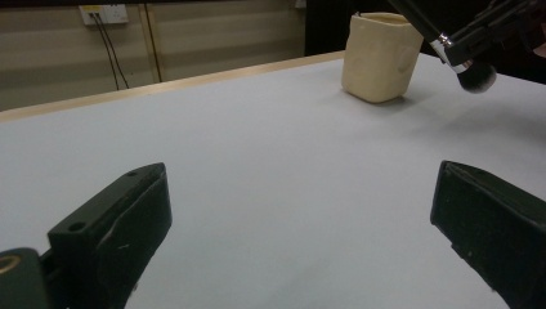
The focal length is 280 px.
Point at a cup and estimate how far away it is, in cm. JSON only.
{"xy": [385, 40], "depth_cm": 35.3}
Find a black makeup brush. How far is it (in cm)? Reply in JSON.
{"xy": [477, 74], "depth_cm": 30.7}
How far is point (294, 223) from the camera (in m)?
0.219
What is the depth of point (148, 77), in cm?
142.9
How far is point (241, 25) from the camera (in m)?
1.576
